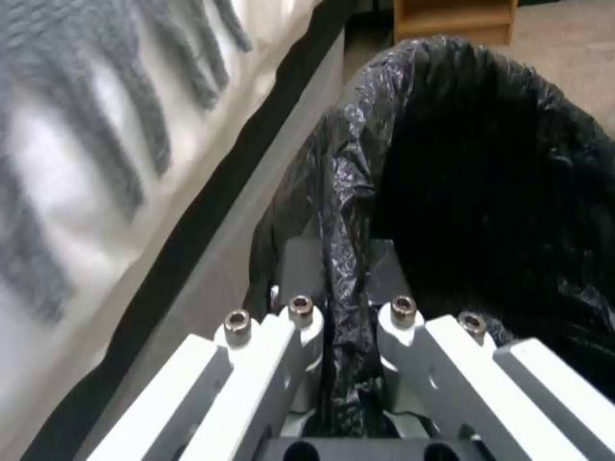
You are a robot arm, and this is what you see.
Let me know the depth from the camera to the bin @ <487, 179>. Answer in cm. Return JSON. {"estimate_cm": 18.7}
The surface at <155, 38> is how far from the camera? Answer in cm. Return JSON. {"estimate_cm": 24.3}
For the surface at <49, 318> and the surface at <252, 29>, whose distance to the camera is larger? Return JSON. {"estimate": "surface at <252, 29>"}
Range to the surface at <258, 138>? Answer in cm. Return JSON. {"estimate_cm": 51.7}
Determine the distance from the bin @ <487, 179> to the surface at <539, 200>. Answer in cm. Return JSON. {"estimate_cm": 3.0}
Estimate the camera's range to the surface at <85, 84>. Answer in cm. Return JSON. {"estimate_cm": 19.6}
